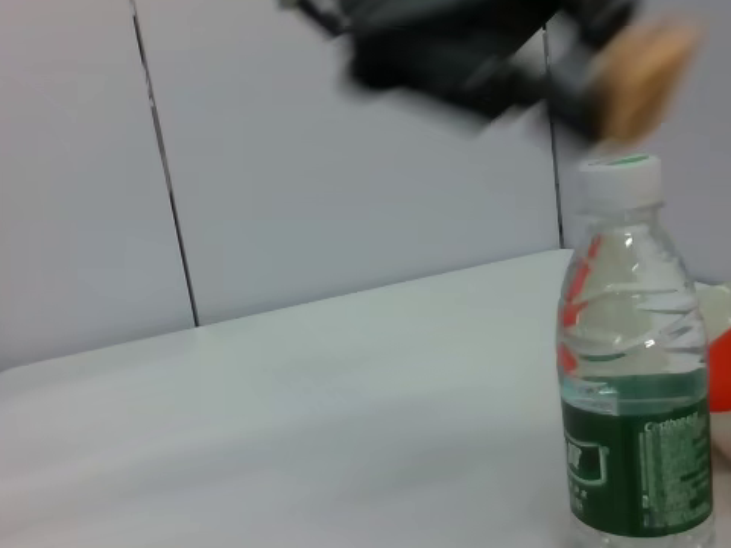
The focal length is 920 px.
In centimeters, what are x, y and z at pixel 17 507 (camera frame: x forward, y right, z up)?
(55.2, -20.7, -13.9)

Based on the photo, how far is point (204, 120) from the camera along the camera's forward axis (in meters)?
0.872

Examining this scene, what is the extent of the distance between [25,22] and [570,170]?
1.789 ft

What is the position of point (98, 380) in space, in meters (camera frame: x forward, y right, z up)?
(0.774, -0.223, -0.089)

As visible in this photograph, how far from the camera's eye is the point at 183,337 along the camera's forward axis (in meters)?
0.867

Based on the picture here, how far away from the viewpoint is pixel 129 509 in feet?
1.741

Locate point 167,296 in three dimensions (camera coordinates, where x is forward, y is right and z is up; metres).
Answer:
(0.893, -0.191, -0.022)

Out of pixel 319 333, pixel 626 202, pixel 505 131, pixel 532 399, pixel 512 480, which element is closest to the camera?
pixel 626 202

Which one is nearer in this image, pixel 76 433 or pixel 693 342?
pixel 693 342

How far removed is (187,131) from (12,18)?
172 millimetres

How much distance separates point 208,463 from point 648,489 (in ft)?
0.971

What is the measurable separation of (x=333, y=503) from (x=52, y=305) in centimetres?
45.9

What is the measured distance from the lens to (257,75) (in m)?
0.878

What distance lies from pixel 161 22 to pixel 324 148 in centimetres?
18.9

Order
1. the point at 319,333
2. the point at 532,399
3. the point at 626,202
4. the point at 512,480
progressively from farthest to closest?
the point at 319,333, the point at 532,399, the point at 512,480, the point at 626,202

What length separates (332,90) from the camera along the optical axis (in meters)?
0.901

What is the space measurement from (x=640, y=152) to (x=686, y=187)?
0.063 m

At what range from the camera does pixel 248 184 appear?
0.896 m

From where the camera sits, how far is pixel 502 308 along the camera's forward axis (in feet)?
2.690

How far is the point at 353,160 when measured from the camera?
0.921 meters

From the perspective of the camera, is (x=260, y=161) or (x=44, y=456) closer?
(x=44, y=456)

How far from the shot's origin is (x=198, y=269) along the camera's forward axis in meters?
0.898

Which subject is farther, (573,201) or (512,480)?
(573,201)
